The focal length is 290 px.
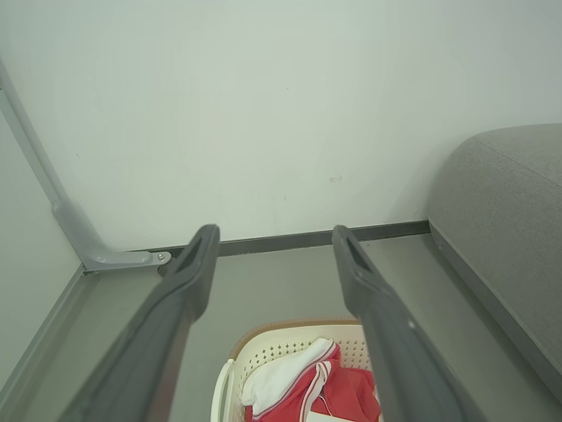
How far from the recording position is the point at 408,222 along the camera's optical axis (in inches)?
30.54

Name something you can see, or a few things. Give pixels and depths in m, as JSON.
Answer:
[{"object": "clothing", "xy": [342, 393], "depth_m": 0.405}]

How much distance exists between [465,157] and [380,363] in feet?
2.091

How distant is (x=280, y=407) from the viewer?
1.321ft

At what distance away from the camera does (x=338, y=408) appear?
1.289 feet

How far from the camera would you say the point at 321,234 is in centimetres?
75.8

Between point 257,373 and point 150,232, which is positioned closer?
point 257,373

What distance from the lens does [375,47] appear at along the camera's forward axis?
530mm

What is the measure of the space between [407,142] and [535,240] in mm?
313

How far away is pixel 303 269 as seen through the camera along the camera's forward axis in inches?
27.85

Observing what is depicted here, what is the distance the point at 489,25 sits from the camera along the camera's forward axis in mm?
527

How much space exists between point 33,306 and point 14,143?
30.6 centimetres

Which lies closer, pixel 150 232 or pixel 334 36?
pixel 334 36

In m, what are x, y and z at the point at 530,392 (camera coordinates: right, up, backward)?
(0.430, -0.313, -0.456)

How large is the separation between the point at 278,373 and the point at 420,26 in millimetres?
644

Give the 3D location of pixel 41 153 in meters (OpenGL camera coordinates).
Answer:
(-0.488, 0.117, -0.553)

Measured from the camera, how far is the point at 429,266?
2.306 feet

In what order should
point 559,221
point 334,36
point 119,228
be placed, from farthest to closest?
point 119,228
point 334,36
point 559,221
